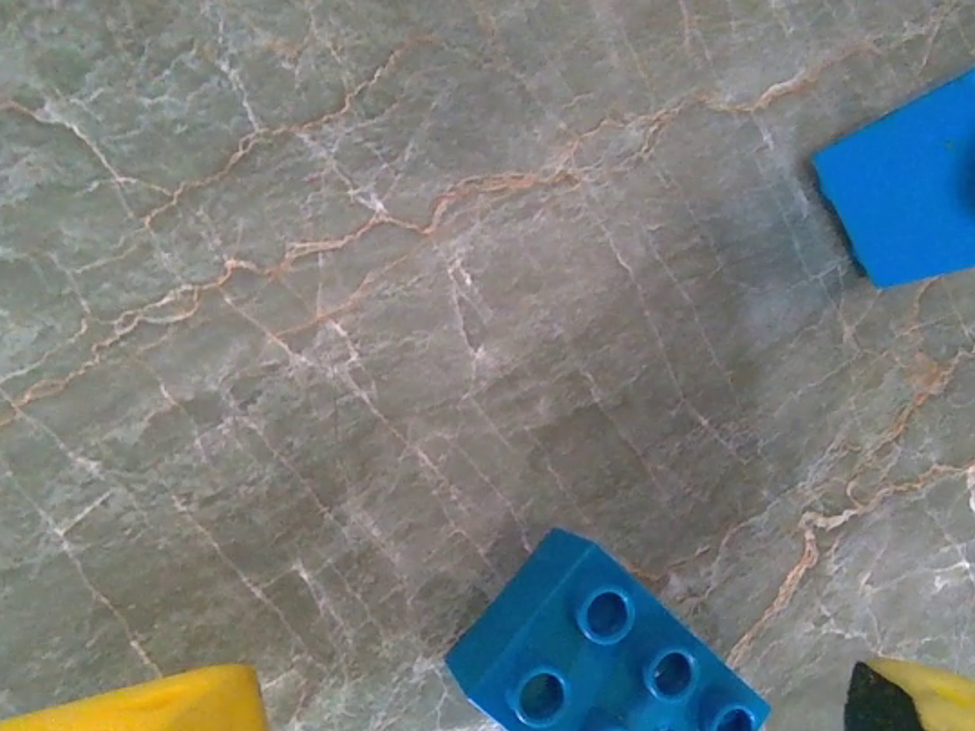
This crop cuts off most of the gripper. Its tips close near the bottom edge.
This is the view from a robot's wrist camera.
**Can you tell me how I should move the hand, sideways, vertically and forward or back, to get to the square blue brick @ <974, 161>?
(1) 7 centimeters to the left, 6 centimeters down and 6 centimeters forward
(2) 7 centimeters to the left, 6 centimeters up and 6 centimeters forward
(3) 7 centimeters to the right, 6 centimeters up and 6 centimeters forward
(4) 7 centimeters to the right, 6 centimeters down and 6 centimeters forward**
3

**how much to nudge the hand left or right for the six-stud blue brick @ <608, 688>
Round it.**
1 centimeter to the right

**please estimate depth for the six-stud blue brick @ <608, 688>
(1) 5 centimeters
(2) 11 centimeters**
2

